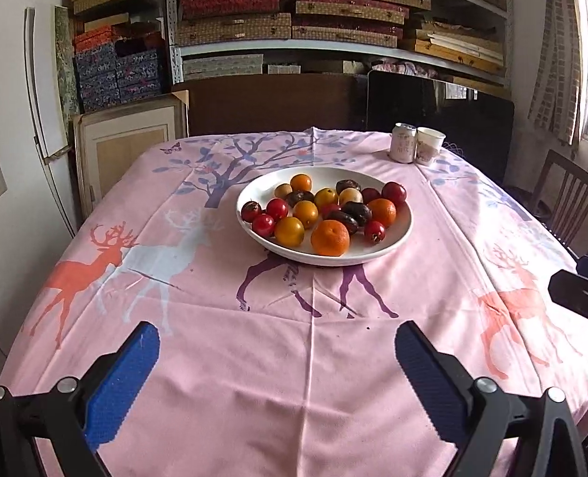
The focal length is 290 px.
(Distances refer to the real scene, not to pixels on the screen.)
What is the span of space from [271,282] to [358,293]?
0.331 feet

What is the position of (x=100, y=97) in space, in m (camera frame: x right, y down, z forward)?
(-1.047, -0.790, 1.186)

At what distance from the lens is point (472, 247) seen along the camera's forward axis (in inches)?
15.26

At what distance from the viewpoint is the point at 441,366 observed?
7.5 centimetres

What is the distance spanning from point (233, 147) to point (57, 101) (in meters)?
1.193

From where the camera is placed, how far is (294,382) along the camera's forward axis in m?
0.228

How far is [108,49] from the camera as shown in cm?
105.4

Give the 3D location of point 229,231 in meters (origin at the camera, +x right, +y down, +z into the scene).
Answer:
(-0.092, -0.011, 0.411)

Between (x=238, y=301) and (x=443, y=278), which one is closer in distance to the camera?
(x=238, y=301)

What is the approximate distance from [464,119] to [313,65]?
2.814ft

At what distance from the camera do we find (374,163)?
0.642 meters

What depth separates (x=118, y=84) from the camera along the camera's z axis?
117.5 cm

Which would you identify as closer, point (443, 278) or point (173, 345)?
point (173, 345)

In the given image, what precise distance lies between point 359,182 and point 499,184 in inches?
60.00

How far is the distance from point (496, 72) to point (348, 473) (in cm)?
194.0

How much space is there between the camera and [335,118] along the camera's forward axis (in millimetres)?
1335

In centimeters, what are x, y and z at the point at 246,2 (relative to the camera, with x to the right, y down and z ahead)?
(-18.5, -102.7, 93.2)

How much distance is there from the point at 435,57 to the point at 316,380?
5.355ft

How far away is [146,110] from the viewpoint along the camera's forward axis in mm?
1165

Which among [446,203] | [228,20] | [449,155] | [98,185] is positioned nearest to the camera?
[446,203]

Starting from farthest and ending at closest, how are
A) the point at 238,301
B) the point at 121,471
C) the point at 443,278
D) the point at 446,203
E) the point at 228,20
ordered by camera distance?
1. the point at 228,20
2. the point at 446,203
3. the point at 443,278
4. the point at 238,301
5. the point at 121,471

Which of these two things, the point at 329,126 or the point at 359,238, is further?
the point at 329,126

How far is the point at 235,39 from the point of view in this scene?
3.594ft
